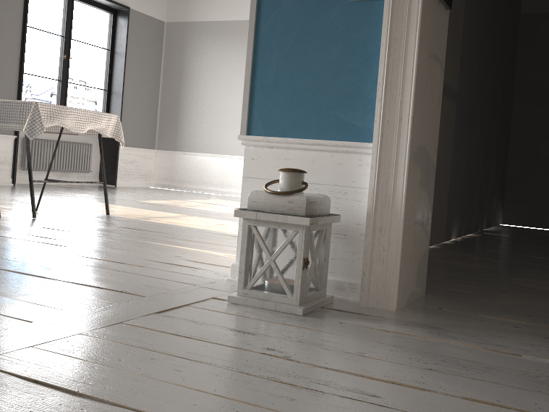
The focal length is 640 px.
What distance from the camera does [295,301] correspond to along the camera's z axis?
7.02ft

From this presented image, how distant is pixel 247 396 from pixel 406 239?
1.14 metres

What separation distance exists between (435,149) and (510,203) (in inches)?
224

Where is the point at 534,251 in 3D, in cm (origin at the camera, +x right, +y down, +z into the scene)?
(198, 35, 479)

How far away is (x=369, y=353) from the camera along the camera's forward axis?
172 cm

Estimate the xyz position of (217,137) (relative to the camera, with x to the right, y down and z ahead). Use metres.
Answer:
(-0.86, -1.03, 9.74)

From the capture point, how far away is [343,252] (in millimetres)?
2404

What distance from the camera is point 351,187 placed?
7.83ft

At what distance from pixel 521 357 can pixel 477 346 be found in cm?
13

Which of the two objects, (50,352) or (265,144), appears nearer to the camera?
(50,352)

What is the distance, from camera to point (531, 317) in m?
2.34

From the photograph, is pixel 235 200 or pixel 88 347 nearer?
pixel 88 347

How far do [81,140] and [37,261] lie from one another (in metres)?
6.79

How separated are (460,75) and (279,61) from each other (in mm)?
2831

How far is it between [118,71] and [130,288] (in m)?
7.65

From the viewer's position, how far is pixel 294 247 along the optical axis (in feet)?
7.10

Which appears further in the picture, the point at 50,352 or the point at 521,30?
the point at 521,30

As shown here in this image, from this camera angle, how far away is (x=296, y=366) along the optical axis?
61.9 inches

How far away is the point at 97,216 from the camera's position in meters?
4.87

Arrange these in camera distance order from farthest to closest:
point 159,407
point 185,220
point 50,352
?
1. point 185,220
2. point 50,352
3. point 159,407

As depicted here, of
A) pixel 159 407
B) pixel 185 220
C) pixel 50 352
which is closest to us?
pixel 159 407

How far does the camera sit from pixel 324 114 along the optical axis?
2433 millimetres

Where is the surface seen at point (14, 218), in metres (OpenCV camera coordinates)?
(-1.72, 0.08, 4.34)
